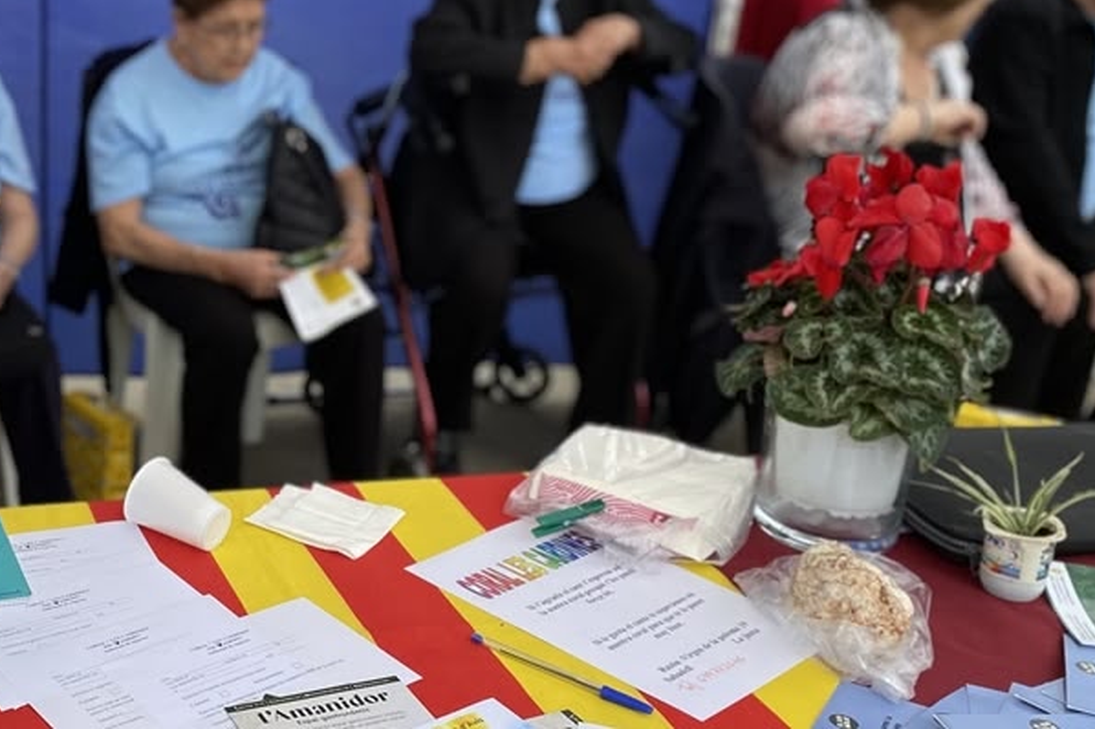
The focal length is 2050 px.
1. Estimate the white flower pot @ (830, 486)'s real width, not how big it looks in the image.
13 centimetres.
